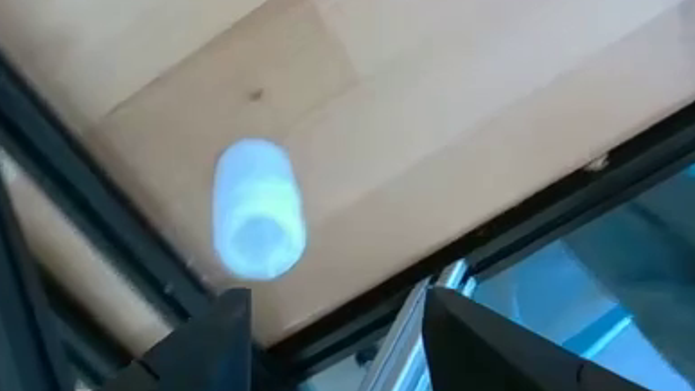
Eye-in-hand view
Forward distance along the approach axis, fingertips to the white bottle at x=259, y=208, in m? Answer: The white bottle at x=259, y=208 is 0.094 m ahead.
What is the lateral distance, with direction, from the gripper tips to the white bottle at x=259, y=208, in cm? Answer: It's 1.8 cm left.
